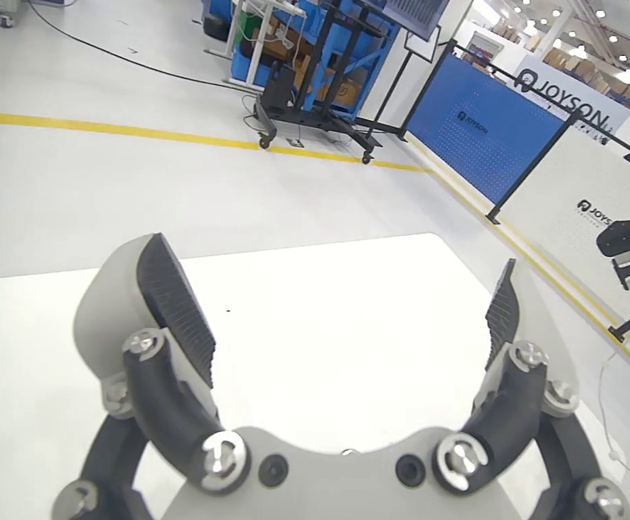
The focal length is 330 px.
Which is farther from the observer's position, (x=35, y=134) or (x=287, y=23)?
(x=287, y=23)

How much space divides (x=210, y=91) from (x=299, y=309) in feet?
8.576

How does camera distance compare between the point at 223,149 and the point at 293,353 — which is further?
the point at 223,149

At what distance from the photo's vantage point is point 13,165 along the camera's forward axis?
1349 mm

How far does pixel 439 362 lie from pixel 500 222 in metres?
3.125

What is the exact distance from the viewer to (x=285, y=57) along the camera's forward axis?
2.817 meters

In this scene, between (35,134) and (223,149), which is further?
(223,149)

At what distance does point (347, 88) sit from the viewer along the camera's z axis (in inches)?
122.36

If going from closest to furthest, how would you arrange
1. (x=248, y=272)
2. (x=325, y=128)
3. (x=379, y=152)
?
(x=248, y=272)
(x=325, y=128)
(x=379, y=152)

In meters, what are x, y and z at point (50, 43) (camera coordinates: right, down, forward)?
(-1.744, -1.410, 2.111)

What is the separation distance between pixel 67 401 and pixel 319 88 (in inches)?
123.28

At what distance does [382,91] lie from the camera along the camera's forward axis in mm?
3324

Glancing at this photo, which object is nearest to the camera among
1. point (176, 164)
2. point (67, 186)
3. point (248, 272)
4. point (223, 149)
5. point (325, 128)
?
point (248, 272)

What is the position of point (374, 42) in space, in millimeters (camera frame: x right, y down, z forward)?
(544, -2031, 2881)

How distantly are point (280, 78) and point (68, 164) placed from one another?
4.569ft

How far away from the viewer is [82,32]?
2.400 m

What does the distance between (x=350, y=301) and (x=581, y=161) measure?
9.949 ft

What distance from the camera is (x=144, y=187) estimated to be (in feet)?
5.095

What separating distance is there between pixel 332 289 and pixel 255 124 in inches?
88.83

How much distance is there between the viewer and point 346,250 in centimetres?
61.2

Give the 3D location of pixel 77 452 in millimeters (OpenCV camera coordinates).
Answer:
(-194, 157, 276)

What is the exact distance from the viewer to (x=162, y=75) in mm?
2406

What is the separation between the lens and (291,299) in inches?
18.81
